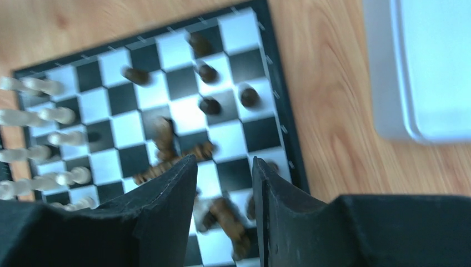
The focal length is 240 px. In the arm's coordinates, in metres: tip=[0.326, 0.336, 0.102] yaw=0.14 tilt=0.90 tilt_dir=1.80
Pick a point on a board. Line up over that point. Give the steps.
Board: at (116, 107)
Where the gripper would land: (236, 153)
Offset right in the image ≈ -0.120 m
Offset up in the image ≈ 0.045 m
Image right, in the arm's axes = (cos(yaw), sin(yaw)) = (cos(0.14), sin(0.14)) = (0.990, 0.140)
Image up, in the arm's axes = (-sin(yaw), cos(yaw)) = (-0.140, 0.990)
Move = offset right × image right + offset up × image up = -0.120 × (0.990, 0.140) + 0.045 × (-0.140, 0.990) = (-0.125, 0.028) m
Target = tip + move = (0.326, 0.336) + (-0.125, 0.028) = (0.201, 0.364) m
Distance to move = √((-0.125)² + 0.028²) = 0.128 m
Lined up already (within 0.02 m)? 0.128 ≥ 0.02, so no
